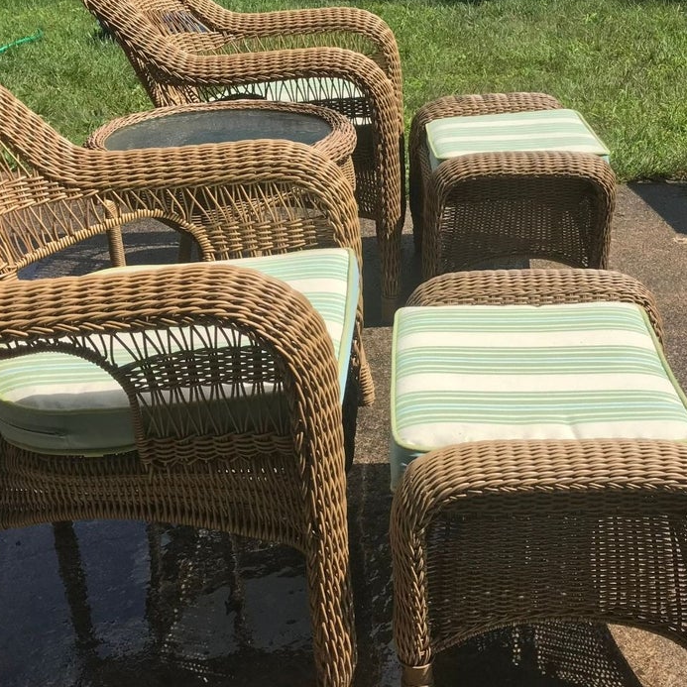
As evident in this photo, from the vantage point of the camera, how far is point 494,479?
69.3 inches

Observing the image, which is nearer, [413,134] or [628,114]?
[413,134]

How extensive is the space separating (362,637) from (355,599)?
0.37 feet

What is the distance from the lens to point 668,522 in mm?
1847

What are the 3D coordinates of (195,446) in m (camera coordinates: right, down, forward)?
(-0.26, 0.18, 1.96)

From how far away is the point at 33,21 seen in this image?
847 centimetres

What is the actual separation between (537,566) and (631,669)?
38 cm

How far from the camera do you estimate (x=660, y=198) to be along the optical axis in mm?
4426

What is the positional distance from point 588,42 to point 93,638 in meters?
5.72

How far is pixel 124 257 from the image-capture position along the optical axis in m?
3.85

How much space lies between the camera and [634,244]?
156 inches

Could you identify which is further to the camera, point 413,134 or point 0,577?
point 413,134

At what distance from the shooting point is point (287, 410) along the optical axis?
1.92 meters

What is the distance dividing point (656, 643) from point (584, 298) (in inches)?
28.6

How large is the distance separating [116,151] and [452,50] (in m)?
4.58

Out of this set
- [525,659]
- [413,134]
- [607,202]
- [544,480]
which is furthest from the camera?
[413,134]

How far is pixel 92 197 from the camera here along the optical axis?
8.36 ft

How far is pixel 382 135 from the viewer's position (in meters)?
3.51

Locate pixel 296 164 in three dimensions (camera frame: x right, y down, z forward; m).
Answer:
(-0.10, -0.41, 2.50)

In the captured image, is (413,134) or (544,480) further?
(413,134)

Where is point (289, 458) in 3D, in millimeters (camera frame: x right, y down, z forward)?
(-91, 197, 1927)

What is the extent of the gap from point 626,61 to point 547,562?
203 inches

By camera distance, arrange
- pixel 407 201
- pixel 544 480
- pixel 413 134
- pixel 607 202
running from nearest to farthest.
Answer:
pixel 544 480
pixel 607 202
pixel 413 134
pixel 407 201
